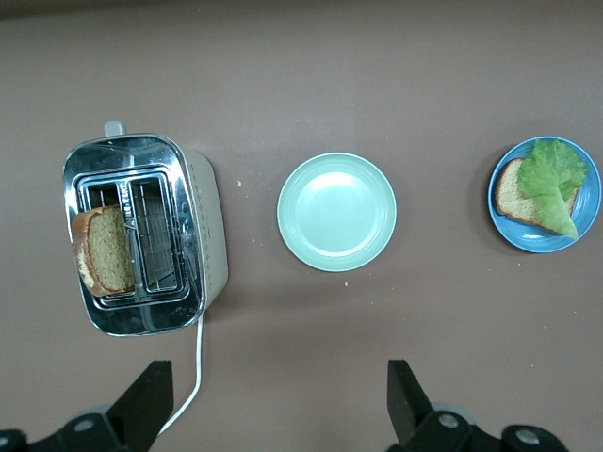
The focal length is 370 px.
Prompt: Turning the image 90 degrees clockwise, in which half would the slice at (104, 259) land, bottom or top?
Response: top

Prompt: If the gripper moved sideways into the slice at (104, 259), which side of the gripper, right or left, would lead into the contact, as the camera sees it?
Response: left

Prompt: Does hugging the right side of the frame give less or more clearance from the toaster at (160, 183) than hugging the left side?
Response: more

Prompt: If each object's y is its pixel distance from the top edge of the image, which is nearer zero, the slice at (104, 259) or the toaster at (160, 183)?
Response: the toaster

